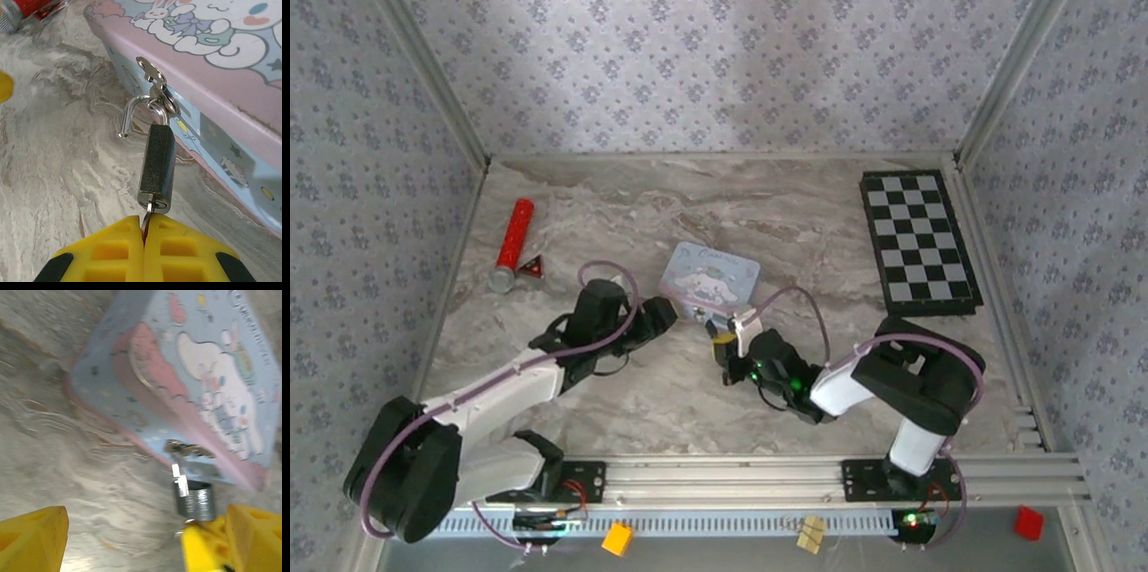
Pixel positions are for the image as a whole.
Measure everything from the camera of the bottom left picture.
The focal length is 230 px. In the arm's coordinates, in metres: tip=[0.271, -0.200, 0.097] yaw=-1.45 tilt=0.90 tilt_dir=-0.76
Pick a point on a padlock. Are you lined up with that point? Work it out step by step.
Padlock: at (194, 498)
Going straight down, the gripper lands at: (59, 491)
Gap right in the picture ≈ 0.081 m
Gap up in the picture ≈ -0.010 m
Picture right, in the arm's axes = (cos(yaw), sin(yaw)) = (cos(-1.45), sin(-1.45)) = (0.121, -0.993)
Picture up, in the arm's axes = (-sin(yaw), cos(yaw)) = (0.993, 0.121)
Move = gap right · picture right + gap up · picture up = 0.081 · (0.121, -0.993) + (-0.010) · (0.993, 0.121) = (0.000, -0.082) m
Target = tip + move = (0.271, -0.200) + (0.000, -0.082) = (0.271, -0.282) m
Distance to move = √(0.000² + (-0.082)²) = 0.082 m
Lined up (within 0.02 m)? 0.082 ≥ 0.02, so no
